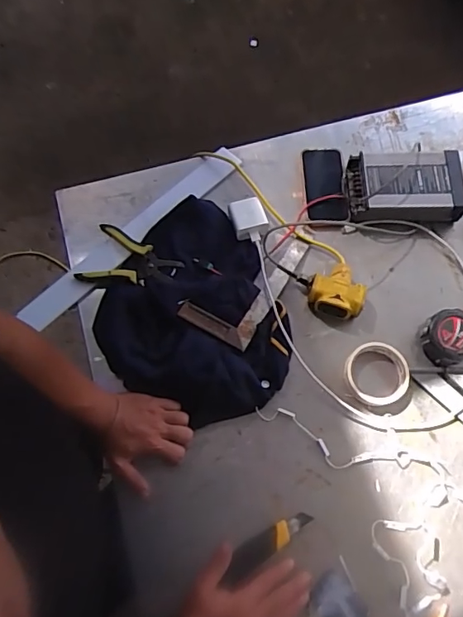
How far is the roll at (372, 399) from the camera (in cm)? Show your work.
Edge pixels: (343, 374), (410, 374)
Actual span across the line of sight ~ 9.7 cm
Span in pixels = 410 - 343 = 67 px
Focal length ~ 480 px
Depth = focal length * actual span / span in pixels = 480 * 9.7 / 67 = 69.5 cm
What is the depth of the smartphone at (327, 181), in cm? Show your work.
Edge pixels: (320, 150), (328, 220)
Actual span across the line of sight ~ 12.1 cm
Span in pixels = sqrt((328 - 320)**2 + (220 - 150)**2) = 70 px
Depth = focal length * actual span / span in pixels = 480 * 12.1 / 70 = 83.0 cm
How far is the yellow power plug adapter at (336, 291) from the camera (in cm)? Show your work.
Edge pixels: (307, 291), (366, 291)
Actual span across the line of sight ~ 9.1 cm
Span in pixels = 366 - 307 = 59 px
Depth = focal length * actual span / span in pixels = 480 * 9.1 / 59 = 74.0 cm
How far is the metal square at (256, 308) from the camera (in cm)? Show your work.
Edge pixels: (297, 240), (230, 345)
Actual span across the line of sight ~ 19.2 cm
Span in pixels = sqrt((297 - 230)**2 + (345 - 240)**2) = 125 px
Depth = focal length * actual span / span in pixels = 480 * 19.2 / 125 = 73.7 cm
